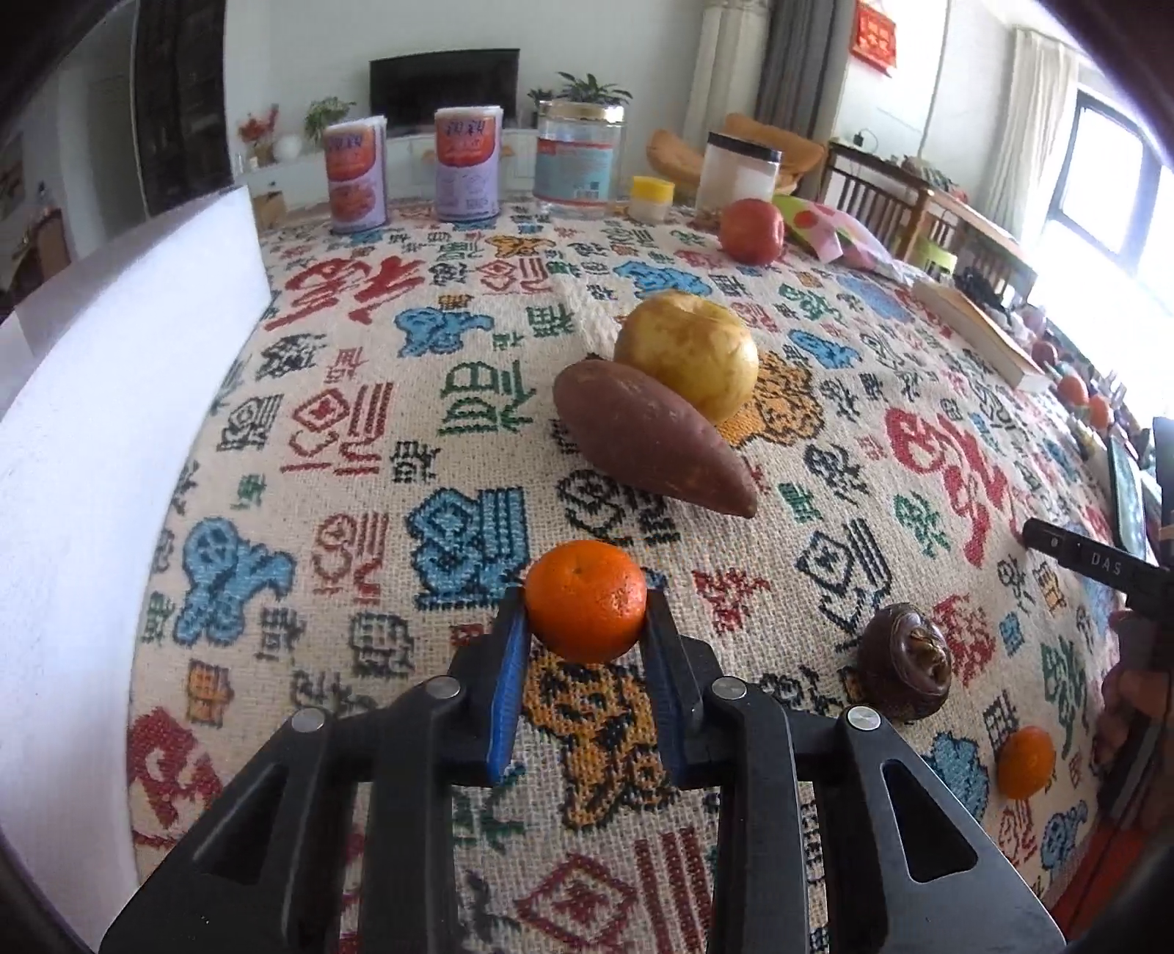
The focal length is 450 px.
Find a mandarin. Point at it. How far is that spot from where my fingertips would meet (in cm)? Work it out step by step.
Where the fingertips would meet: pixel (580, 604), depth ≈ 13.1 cm
Mandarin: pixel (585, 600), depth ≈ 9.8 cm
Forward = object depth − fingertip depth = 9.8 − 13.1 = -3.3 cm
Right of the fingertips ≈ 0.1 cm
Down from the fingertips ≈ -1.0 cm
Distance = √(forward² + right² + down²) = √((-3.3)² + 0.1² + (-1.0)²) = 3.4 cm
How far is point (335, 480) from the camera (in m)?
0.169
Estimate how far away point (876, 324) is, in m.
0.338
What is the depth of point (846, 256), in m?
0.428
